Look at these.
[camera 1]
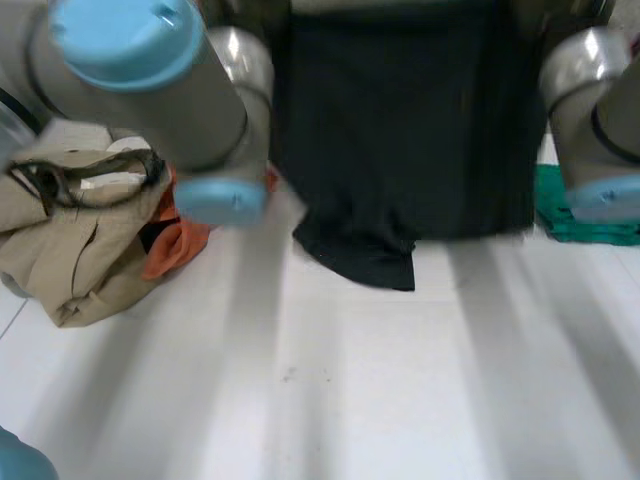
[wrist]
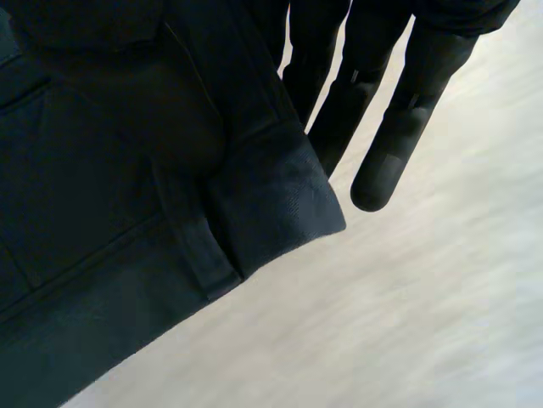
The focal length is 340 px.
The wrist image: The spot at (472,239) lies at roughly 61.4 cm from the camera.
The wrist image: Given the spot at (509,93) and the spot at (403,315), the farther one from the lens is the spot at (509,93).
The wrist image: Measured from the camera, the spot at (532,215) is 63.9 cm away.
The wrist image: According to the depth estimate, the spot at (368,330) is 56.4 cm from the camera.
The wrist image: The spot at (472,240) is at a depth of 61.3 cm.
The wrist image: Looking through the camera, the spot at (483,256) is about 61.3 cm away.
